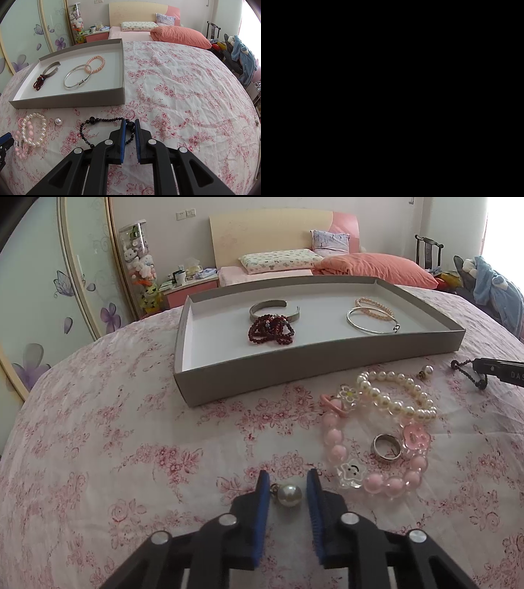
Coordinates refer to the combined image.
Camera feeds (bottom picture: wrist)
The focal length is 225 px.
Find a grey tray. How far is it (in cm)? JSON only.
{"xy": [311, 364], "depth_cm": 17.0}
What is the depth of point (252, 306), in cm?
28.2
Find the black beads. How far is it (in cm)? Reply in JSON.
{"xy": [468, 375], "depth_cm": 18.5}
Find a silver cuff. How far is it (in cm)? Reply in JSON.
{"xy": [275, 307], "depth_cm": 27.8}
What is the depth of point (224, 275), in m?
1.420
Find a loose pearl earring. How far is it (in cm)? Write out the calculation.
Location: (290, 495)
Endpoints: (286, 507), (287, 484)
Size in pixels = √((287 - 286)² + (507 - 484)²) = 23 px
Actual size ≈ 1.2 cm
Depth = focal length × actual size / size in pixels = 225 × 1.2 / 23 = 11.7 cm
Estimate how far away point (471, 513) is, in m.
0.104
